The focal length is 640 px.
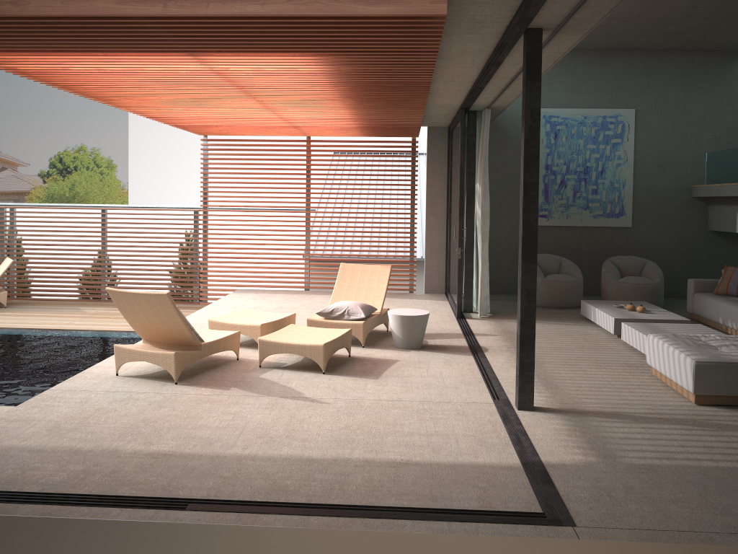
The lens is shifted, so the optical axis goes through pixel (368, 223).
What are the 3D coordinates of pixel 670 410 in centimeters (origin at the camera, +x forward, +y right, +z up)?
(503, 238, -147)

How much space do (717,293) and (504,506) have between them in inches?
262

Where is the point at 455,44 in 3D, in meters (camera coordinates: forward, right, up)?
(5.40, 0.73, 1.52)

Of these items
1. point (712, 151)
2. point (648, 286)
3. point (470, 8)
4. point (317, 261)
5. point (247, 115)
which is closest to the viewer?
point (470, 8)

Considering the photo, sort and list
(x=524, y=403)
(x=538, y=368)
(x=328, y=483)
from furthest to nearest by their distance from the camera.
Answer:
(x=538, y=368)
(x=524, y=403)
(x=328, y=483)

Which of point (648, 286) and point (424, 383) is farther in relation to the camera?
point (648, 286)

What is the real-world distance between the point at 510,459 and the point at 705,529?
1173 millimetres

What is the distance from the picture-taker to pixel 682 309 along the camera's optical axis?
9.97 metres

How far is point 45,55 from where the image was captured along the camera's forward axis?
5.18 metres

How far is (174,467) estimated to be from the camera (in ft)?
12.7

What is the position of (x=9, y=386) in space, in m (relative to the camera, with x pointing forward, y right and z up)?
(6.50, -3.68, -1.66)

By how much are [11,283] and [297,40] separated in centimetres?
983

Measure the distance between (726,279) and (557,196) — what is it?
3.20 meters

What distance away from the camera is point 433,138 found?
11.3m

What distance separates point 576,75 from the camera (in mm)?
11118

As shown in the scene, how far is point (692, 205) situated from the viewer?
11.1 meters

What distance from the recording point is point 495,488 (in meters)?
3.64

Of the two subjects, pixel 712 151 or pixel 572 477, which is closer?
pixel 572 477

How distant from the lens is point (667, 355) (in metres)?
5.58

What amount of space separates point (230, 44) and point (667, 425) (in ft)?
14.0

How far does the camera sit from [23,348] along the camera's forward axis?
8.13 meters

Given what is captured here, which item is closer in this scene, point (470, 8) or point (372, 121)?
point (470, 8)

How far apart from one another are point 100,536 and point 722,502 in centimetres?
339
